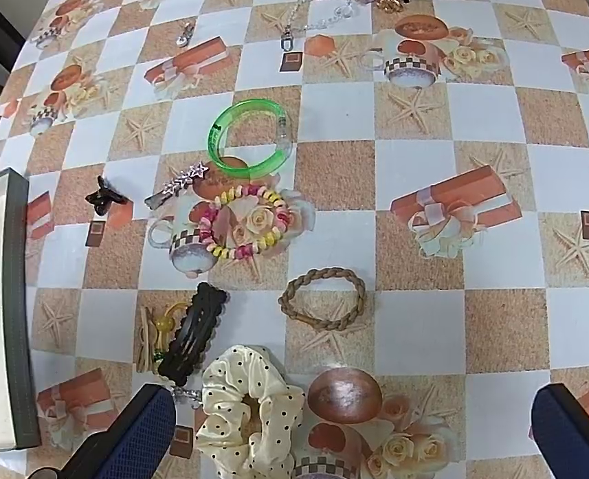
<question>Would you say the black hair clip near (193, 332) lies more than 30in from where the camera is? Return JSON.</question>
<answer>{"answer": false}</answer>
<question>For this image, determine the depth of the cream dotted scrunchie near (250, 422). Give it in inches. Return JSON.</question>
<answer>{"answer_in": 10.8}</answer>
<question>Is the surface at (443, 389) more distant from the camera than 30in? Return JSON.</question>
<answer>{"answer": false}</answer>
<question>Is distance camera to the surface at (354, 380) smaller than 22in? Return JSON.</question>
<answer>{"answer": true}</answer>
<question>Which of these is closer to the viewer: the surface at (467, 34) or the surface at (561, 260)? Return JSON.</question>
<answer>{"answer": "surface at (561, 260)"}</answer>
